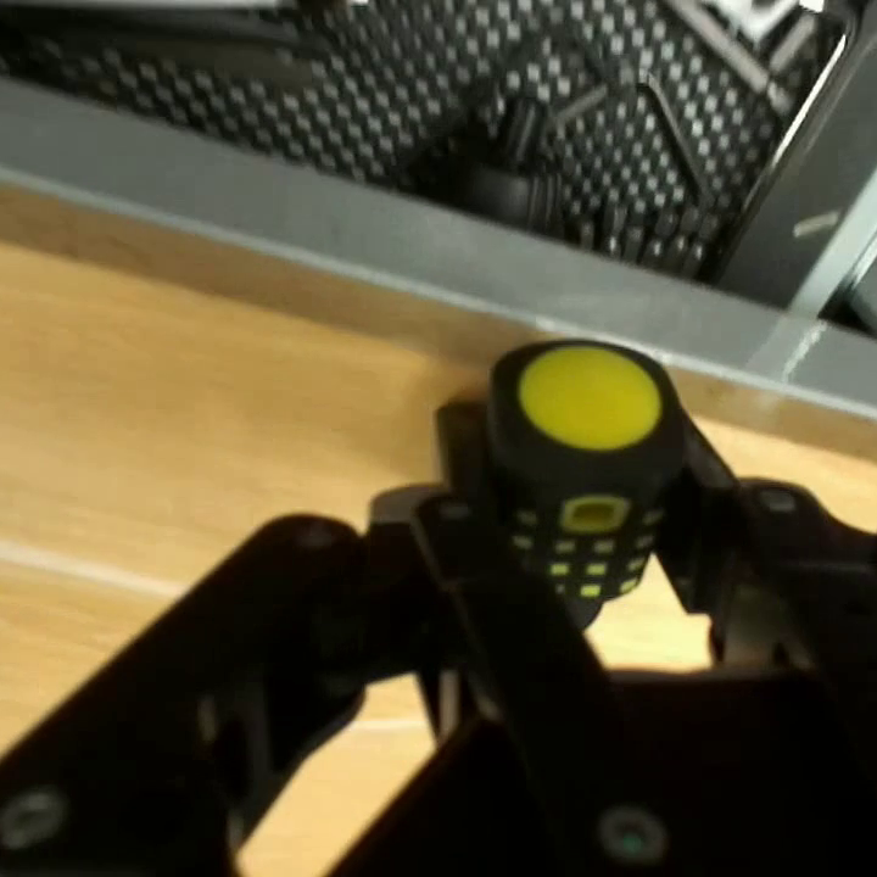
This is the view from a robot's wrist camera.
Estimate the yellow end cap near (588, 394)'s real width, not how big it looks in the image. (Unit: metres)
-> 0.023 metres
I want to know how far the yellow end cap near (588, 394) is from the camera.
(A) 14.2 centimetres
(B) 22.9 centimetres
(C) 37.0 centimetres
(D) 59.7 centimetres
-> A
